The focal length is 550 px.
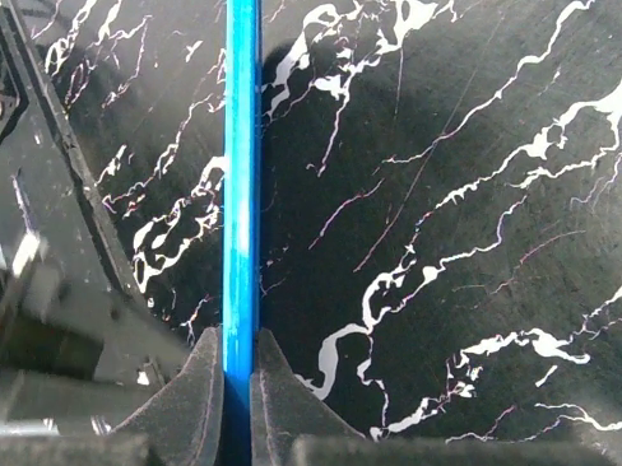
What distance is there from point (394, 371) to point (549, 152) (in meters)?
0.117

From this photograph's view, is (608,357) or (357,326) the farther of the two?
(357,326)

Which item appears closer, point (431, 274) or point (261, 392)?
point (261, 392)

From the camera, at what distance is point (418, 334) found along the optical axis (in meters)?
0.261

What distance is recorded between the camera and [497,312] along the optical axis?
0.797 feet

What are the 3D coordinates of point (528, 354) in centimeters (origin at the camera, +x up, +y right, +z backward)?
(-5.0, 8.8, -23.5)

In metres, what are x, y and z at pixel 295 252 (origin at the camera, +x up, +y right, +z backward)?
(-0.011, -0.010, -0.303)

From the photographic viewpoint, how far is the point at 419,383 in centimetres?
25.9

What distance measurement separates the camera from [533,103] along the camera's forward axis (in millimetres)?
242

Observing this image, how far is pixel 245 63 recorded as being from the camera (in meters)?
0.109

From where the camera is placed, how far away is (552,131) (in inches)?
9.35

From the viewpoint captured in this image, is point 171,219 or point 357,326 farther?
point 171,219

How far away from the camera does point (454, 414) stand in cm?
24.9

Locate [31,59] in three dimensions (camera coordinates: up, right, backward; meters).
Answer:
(0.157, -0.253, -0.481)

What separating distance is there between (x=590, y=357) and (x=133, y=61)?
33.9 cm

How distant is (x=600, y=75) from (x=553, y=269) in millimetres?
76

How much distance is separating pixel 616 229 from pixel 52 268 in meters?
0.220

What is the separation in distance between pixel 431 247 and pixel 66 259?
0.305 meters

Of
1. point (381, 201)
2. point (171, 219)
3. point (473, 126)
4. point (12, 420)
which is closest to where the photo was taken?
point (12, 420)

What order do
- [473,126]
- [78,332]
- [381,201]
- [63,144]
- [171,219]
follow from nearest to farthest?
[78,332]
[473,126]
[381,201]
[171,219]
[63,144]

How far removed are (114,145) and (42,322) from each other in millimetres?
215

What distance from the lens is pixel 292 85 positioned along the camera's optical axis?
0.313 meters

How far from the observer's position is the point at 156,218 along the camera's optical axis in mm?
370
